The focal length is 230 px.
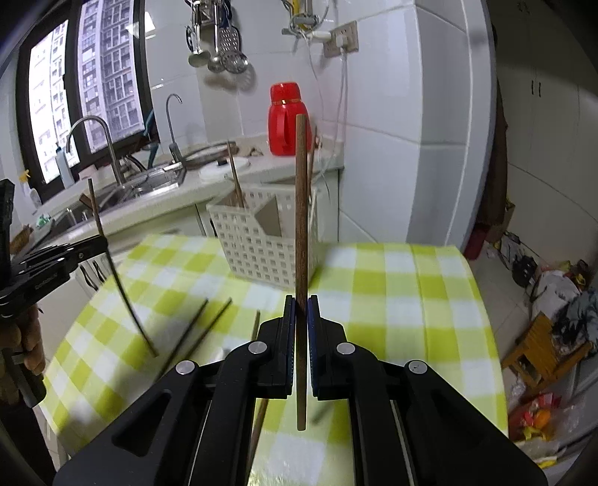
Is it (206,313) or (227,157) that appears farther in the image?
(227,157)

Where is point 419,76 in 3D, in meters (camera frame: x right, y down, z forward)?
(0.218, -0.313, 0.292)

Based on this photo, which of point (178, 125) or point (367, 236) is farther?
point (178, 125)

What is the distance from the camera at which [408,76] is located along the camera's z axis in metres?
0.314

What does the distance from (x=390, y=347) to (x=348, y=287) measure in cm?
12.6

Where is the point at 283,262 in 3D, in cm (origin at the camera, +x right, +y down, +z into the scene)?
(-2.5, 2.2, 33.3)

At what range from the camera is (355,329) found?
304 mm

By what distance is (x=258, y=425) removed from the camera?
203 millimetres

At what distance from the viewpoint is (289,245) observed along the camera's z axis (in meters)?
0.309

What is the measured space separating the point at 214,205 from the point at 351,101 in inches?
18.03

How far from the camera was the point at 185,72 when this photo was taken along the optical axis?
728 mm

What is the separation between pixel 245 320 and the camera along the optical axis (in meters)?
0.332

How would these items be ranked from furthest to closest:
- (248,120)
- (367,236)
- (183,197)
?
(248,120) > (367,236) > (183,197)

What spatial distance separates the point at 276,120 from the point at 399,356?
65.7cm

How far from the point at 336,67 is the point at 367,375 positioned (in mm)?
709

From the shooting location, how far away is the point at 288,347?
0.260 ft

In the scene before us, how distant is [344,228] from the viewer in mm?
802
